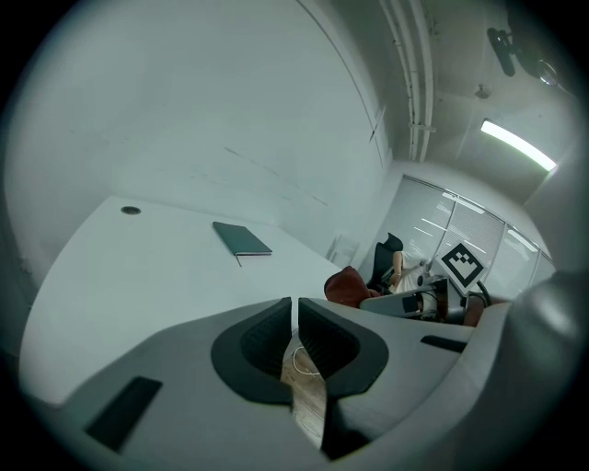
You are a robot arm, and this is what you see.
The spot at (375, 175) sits 79.8 inches from the camera.
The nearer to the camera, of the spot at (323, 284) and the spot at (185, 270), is the spot at (185, 270).
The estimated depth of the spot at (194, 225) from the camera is 17.8 inches.
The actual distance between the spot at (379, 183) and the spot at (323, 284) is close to 103.6 inches.
